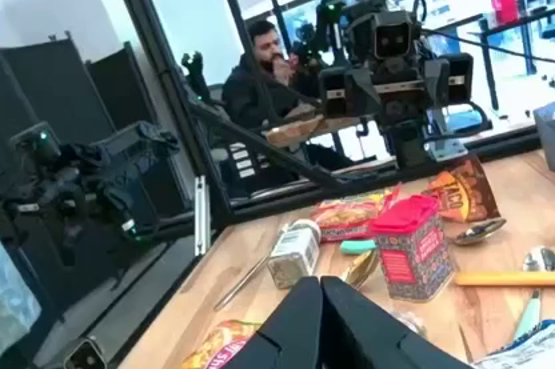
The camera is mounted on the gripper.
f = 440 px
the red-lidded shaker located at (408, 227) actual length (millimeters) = 97
